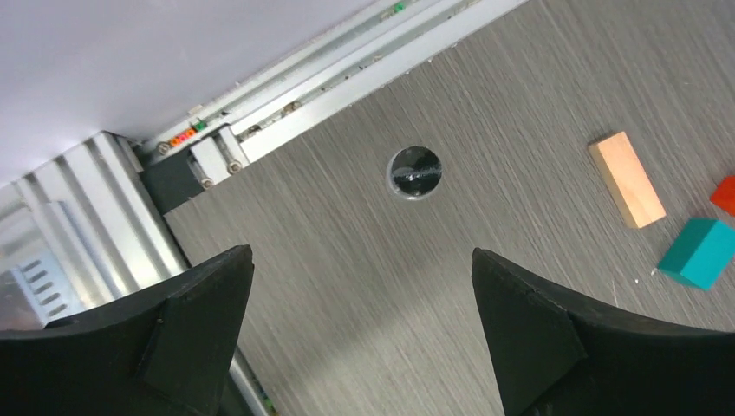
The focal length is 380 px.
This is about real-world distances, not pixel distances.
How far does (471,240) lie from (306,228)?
0.137 meters

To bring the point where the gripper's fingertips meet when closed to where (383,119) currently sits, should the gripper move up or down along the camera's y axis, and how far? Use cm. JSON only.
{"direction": "up", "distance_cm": 9.3}

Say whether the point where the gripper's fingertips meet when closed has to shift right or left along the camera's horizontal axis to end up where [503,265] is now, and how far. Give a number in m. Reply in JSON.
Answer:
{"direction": "right", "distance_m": 0.045}

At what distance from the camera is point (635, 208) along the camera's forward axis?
0.954 feet

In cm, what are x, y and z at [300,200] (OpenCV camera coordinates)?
(-5.6, -0.8, 31.3)

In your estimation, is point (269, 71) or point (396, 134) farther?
point (269, 71)

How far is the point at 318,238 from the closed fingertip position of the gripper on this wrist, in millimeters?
168

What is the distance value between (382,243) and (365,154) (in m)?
0.075

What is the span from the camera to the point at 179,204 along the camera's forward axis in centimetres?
32.6

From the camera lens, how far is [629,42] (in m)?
0.303

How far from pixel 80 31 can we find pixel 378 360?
300 millimetres

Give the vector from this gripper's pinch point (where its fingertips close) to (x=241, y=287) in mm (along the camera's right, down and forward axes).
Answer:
(-43, 10, -14)

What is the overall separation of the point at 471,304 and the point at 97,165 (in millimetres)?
335

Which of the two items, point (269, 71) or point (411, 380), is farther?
point (269, 71)

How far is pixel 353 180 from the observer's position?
311 millimetres

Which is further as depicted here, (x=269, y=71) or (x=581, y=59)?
(x=269, y=71)

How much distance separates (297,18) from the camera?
1.007 feet

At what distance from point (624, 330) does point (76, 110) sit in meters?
0.338

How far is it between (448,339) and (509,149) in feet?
0.541

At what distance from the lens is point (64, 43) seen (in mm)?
207

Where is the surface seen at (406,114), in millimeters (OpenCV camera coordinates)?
(33, -79, 310)

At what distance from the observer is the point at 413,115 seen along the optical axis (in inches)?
12.18

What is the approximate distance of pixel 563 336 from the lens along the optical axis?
8.0 centimetres

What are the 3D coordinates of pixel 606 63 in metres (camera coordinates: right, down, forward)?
(0.196, -0.121, 0.304)

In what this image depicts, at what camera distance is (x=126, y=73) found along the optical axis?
0.259 m
